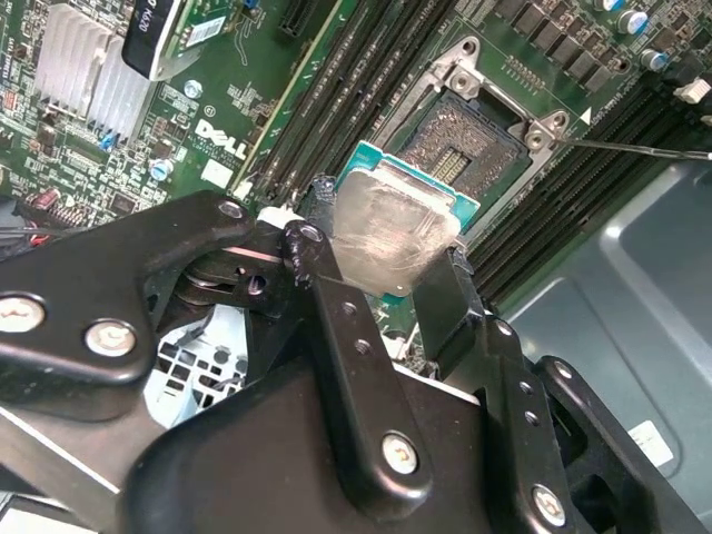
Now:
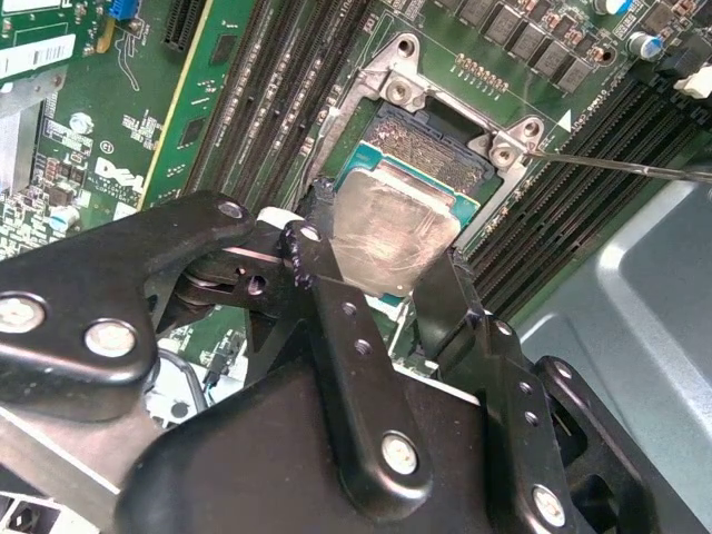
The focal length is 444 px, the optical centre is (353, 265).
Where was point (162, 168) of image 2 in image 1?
[271, 128]
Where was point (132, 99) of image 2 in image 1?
[240, 72]
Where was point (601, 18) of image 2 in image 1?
[622, 36]
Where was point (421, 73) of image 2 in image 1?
[477, 69]
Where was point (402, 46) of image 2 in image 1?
[465, 46]
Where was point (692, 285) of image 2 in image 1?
[677, 250]
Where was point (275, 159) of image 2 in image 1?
[350, 131]
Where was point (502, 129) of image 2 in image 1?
[536, 119]
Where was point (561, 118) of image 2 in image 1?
[583, 113]
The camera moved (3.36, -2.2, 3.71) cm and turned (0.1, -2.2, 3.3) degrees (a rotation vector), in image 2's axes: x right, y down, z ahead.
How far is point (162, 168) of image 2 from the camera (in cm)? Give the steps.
Match in image 1: (271, 128)
Lens distortion: small
With the camera's turn undone = (271, 128) rotated by (-0.1, 2.2, -3.3) degrees = (281, 134)
Disparity in x = 281 − 162 = 119 px
Pixels from centre = 281 − 353 = -72 px
Depth = (focal length × move right − pixels from centre × move ahead) / disparity = (444 × 3.36 − (-72) × 3.71) / 119 = (1491.84 − (-267.12)) / 119 = 1758.96 / 119 = 14.8 cm
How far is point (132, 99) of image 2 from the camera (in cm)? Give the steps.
Match in image 1: (240, 72)
Lens distortion: small
With the camera's turn undone = (240, 72) rotated by (-0.1, 2.2, -3.3) degrees = (247, 81)
Disparity in x = 247 − 132 = 115 px
Pixels from centre = 247 − 353 = -106 px
Depth = (focal length × move right − pixels from centre × move ahead) / disparity = (444 × 3.36 − (-106) × 3.71) / 115 = (1491.84 − (-393.26)) / 115 = 1885.1 / 115 = 16.4 cm
